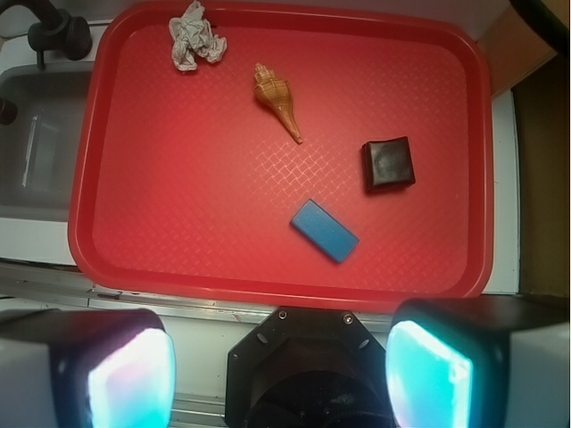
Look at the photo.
**Question:** Distance between the seashell near (277, 99) and the red tray near (268, 258) please
**Answer:** about 6.2 inches

**Question:** From the camera, how far is the red tray near (268, 258)?
**Answer:** about 11.5 inches

**Question:** What is the direct line distance between the spot at (525, 206) and the spot at (330, 145)?
**Answer:** about 8.6 inches

**Question:** Tell me how far into the scene the seashell near (277, 99) sits, measured from the camera.
**Answer:** about 11.3 inches

**Question:** For this image, determine the depth of the spot at (275, 64).
**Answer:** about 12.2 inches

**Question:** What's the distance from my viewpoint to the spot at (542, 262)?
**Answer:** about 10.7 inches

